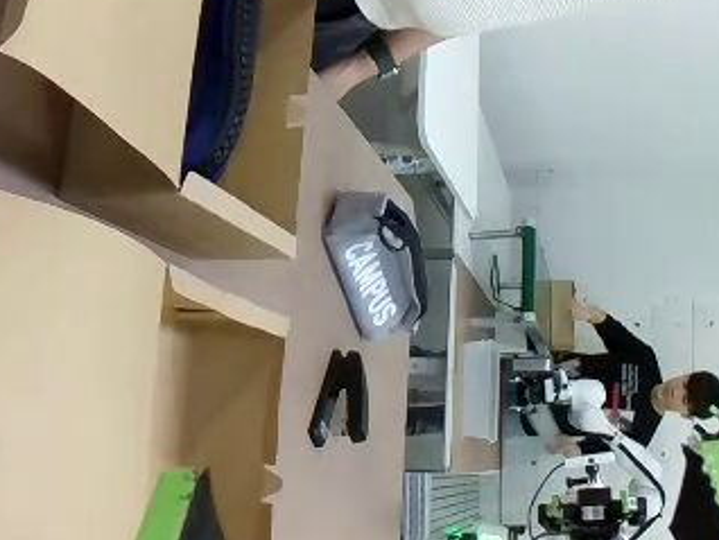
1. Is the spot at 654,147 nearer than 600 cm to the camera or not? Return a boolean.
True
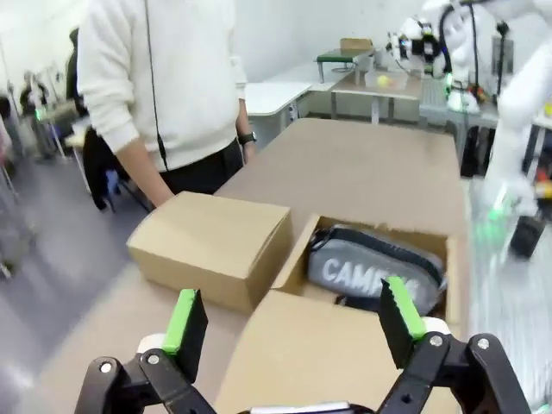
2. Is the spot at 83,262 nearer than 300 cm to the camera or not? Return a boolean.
True
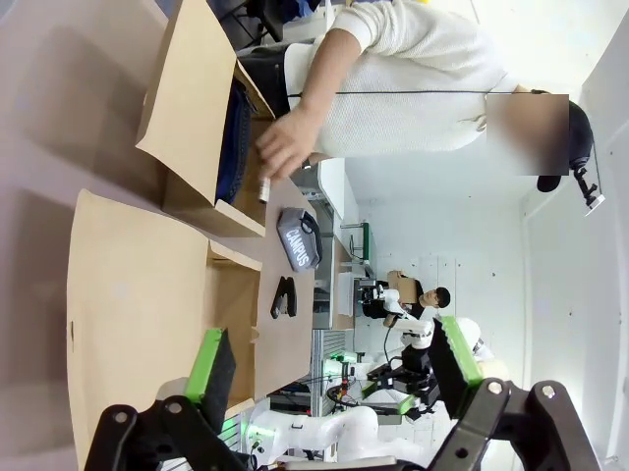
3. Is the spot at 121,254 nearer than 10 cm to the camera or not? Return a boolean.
False
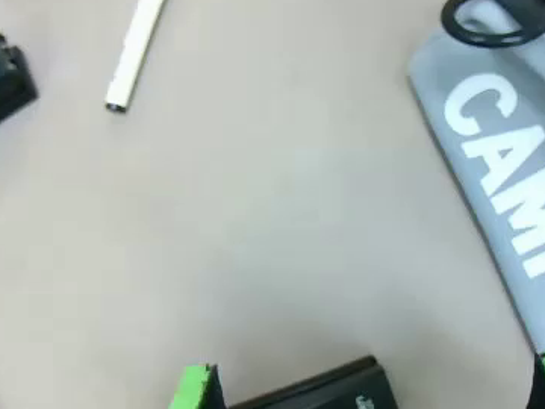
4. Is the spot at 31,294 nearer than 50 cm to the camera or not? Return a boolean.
True
